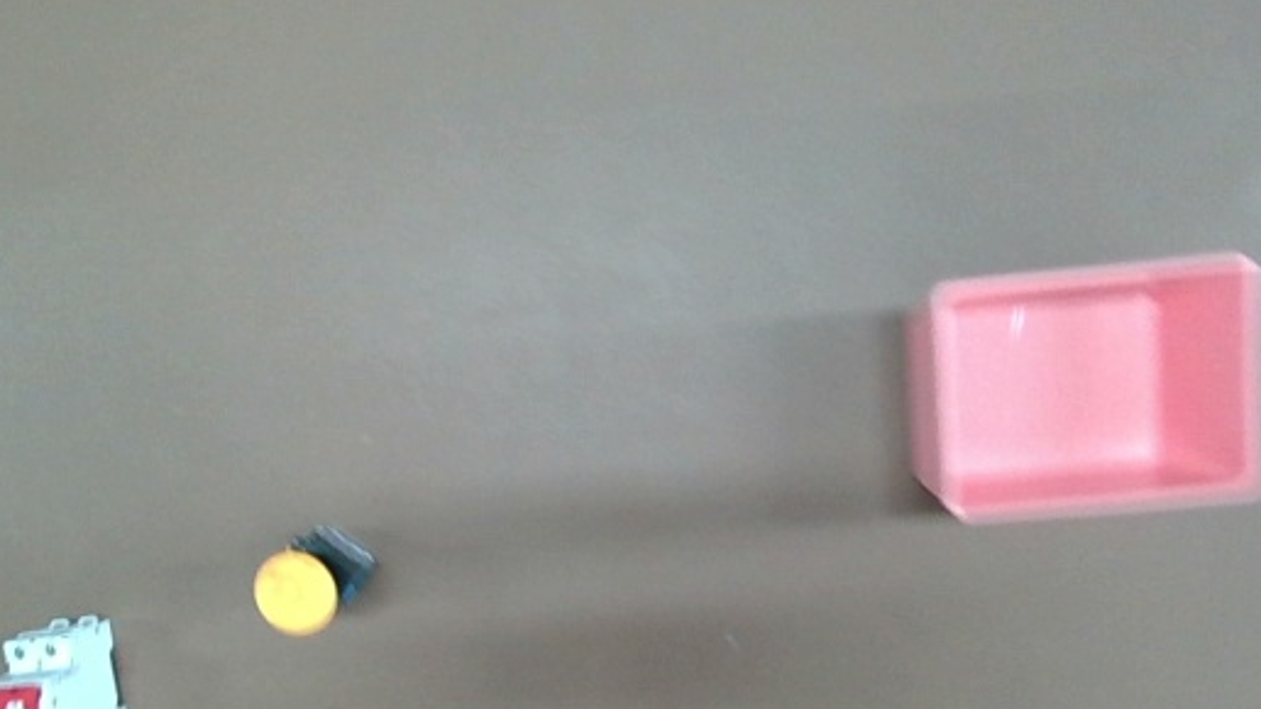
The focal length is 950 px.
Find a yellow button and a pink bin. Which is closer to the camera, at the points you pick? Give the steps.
Yellow button: at (296, 590), depth ≈ 45.2 cm
Pink bin: at (1088, 389), depth ≈ 50.2 cm
Comparison: 45.2 < 50.2
Closer: yellow button
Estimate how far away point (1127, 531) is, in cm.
50.9
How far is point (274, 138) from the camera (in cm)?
50.3
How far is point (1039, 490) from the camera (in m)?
0.478
